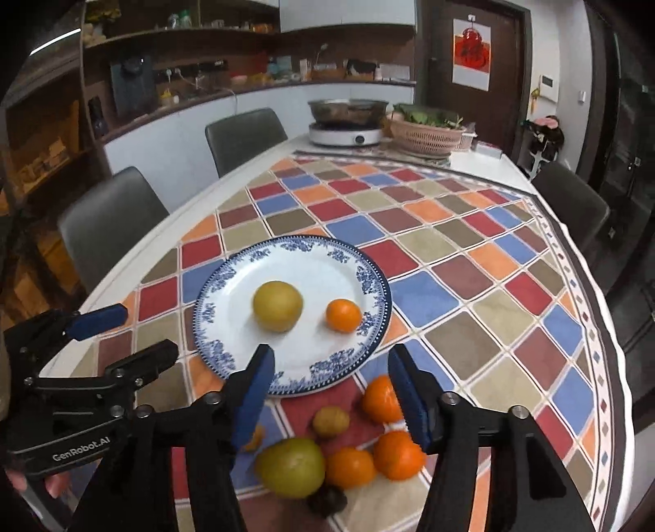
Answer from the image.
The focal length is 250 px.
Camera distance of point (230, 408), in inches?
2.8 inches

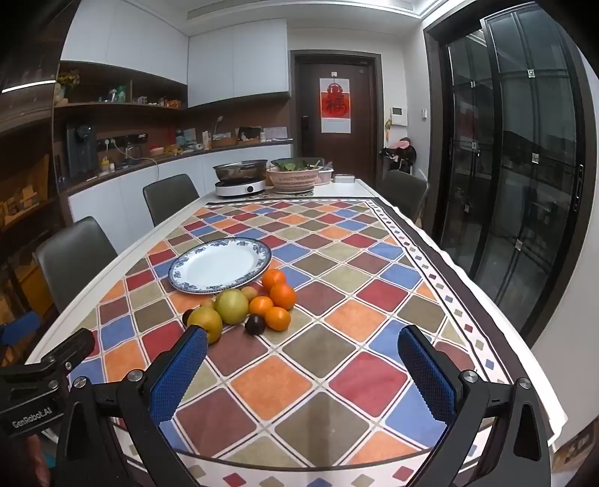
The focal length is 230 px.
Camera distance of point (216, 115), in inches?
79.2 inches

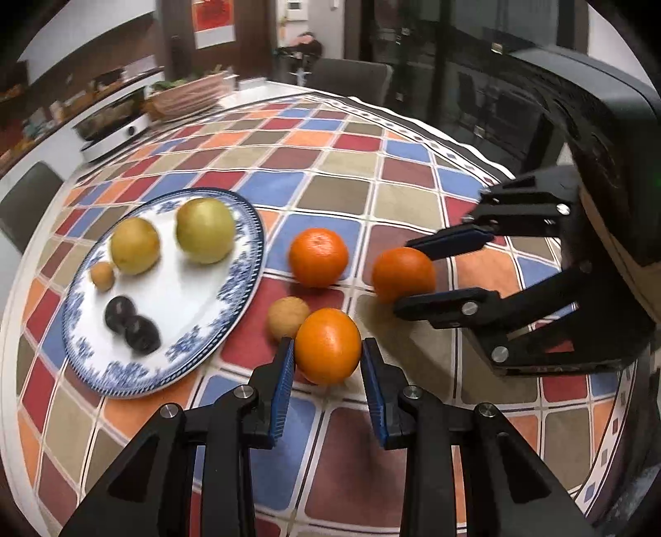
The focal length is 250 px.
Camera distance of point (540, 225), in inches?
3.9 inches

